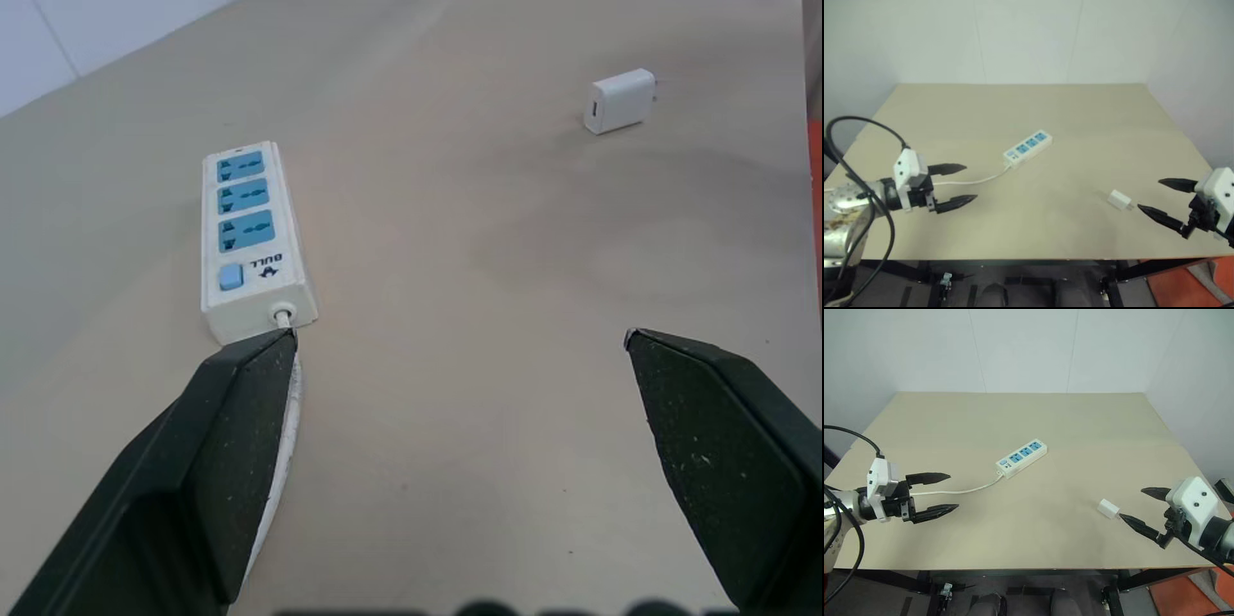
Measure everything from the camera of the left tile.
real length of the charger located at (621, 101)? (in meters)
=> 0.052 m end to end.
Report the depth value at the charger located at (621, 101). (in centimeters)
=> I'd estimate 36.2 cm.
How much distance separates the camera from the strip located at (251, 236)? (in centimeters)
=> The depth is 27.2 cm.
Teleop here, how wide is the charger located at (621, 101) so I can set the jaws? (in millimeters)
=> That'd be about 37 mm.
